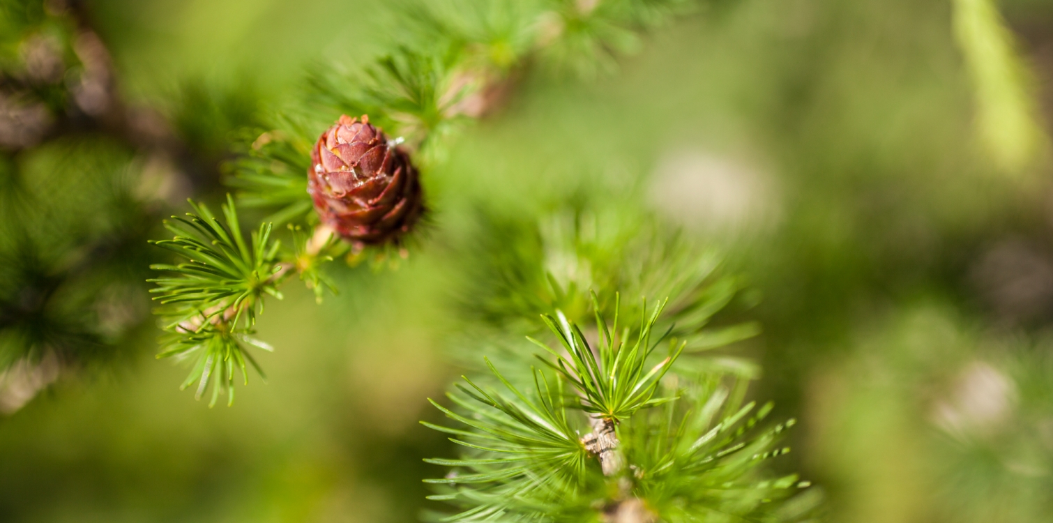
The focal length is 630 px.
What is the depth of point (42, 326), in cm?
16.2
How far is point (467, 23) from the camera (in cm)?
15.9
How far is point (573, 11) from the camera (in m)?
0.16
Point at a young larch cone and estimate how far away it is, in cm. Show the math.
Position in the image: (363, 183)
Opposite edges: (330, 127), (397, 238)
Apparent size = √((397 − 330)² + (238 − 127)²) = 130 px
Actual size ≈ 2.5 cm
Distance from the camera = focal length × actual size ÷ apparent size = 630 × 2.5 ÷ 130 = 12.1 cm
